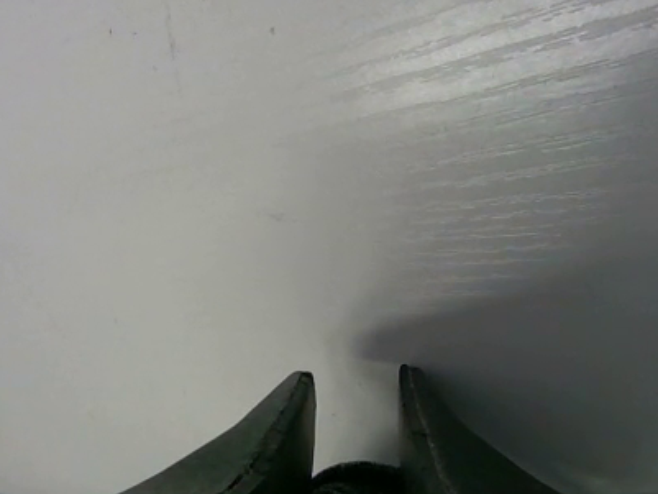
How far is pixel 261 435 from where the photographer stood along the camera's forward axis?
0.331 ft

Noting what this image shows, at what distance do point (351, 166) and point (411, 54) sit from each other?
27 millimetres

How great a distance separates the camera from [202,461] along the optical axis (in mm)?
91

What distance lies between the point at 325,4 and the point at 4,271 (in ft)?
0.654

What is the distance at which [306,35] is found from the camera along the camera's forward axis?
0.431 feet

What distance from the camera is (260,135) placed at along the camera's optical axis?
0.492 feet

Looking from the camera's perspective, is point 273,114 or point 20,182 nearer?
point 273,114

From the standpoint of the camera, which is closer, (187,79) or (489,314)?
(489,314)

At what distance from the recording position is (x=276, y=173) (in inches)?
5.96

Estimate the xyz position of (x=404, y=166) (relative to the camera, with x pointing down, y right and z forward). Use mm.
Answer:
(-16, 15, 129)

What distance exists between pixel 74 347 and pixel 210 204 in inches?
4.77

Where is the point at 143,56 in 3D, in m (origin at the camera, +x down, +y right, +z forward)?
(-0.046, -0.044, 0.164)

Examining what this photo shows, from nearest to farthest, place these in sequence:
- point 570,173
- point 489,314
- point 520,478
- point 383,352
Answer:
point 520,478
point 570,173
point 489,314
point 383,352

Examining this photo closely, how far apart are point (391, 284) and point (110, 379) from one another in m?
0.151

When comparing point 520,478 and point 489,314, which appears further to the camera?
point 489,314

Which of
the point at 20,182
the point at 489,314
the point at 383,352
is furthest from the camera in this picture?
the point at 20,182

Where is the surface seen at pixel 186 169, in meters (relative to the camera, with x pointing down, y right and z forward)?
(-0.019, -0.036, 0.171)

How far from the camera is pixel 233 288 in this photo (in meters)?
0.179

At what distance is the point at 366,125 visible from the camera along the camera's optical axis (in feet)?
0.429

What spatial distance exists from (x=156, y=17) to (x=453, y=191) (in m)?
0.082

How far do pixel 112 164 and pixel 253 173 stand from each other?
2.20 inches

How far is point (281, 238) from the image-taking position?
159 millimetres

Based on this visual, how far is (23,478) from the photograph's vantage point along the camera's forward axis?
374 millimetres
